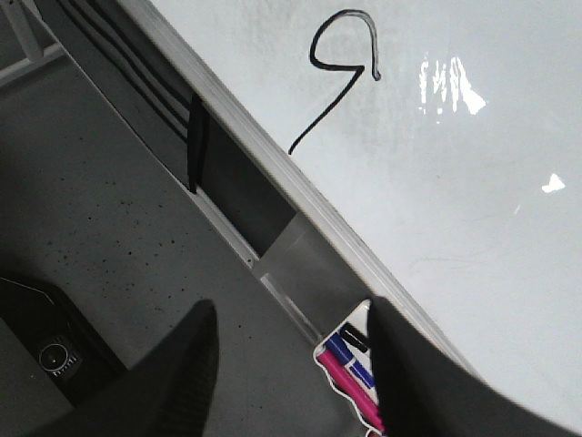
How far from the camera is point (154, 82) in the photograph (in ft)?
1.65

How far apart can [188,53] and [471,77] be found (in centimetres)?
19.7

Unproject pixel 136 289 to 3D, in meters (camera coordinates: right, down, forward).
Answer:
(-0.375, 0.190, 1.064)

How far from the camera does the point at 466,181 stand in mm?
269

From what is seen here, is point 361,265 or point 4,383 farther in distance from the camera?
point 4,383

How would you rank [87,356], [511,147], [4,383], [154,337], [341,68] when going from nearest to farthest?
[511,147], [341,68], [4,383], [87,356], [154,337]

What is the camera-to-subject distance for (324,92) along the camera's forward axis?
29.3cm

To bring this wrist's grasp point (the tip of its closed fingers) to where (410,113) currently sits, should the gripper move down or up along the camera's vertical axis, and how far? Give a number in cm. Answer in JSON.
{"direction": "up", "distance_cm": 9.0}

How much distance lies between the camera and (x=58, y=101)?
1174 mm

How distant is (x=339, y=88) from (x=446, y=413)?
0.25 m

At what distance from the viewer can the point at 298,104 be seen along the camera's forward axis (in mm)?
303

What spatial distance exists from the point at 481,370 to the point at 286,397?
0.85 metres

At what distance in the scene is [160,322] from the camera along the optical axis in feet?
3.45

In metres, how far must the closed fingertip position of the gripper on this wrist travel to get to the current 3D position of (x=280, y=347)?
1.03

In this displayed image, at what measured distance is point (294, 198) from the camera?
0.32 metres

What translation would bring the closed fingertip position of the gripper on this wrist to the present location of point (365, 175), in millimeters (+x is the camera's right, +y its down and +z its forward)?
(46, -54, 179)

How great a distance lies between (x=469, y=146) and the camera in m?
0.26

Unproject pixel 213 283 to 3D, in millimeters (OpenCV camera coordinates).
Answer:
(-202, 185, 1105)

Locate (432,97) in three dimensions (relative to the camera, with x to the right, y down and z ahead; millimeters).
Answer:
(82, -66, 265)

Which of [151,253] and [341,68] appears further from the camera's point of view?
[151,253]

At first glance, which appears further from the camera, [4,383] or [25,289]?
[25,289]

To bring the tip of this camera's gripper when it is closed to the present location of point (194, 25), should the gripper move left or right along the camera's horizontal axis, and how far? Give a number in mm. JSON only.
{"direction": "left", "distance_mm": 73}

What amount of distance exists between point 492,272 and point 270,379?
0.89 metres

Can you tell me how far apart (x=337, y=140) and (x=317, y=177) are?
0.100ft

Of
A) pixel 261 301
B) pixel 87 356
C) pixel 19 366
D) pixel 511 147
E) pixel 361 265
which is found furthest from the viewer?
pixel 261 301

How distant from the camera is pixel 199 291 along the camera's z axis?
42.99 inches

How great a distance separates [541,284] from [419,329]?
0.08 metres
